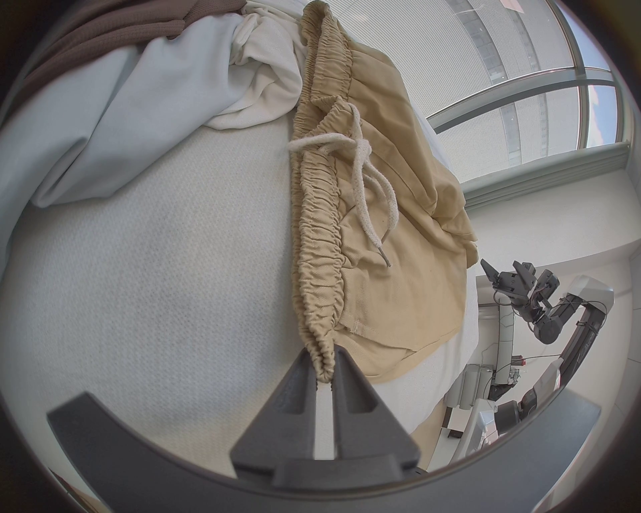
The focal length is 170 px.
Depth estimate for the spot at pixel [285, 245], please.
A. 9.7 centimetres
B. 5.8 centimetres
A
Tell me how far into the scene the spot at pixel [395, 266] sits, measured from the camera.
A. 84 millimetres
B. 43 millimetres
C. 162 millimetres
C
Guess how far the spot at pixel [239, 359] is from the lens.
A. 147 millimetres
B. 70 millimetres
B
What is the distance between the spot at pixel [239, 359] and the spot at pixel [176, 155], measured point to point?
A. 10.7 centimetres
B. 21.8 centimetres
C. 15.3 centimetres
A
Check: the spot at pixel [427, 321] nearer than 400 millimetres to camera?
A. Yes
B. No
A
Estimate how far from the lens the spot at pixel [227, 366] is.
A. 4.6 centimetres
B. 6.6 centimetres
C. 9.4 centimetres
B
